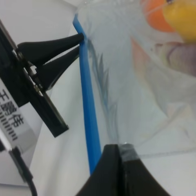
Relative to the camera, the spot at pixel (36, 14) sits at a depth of seventy-four centimetres.
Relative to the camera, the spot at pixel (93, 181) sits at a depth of eight centimetres.
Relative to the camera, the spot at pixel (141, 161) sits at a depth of ten centimetres.
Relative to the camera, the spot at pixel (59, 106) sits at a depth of sixty-six centimetres.
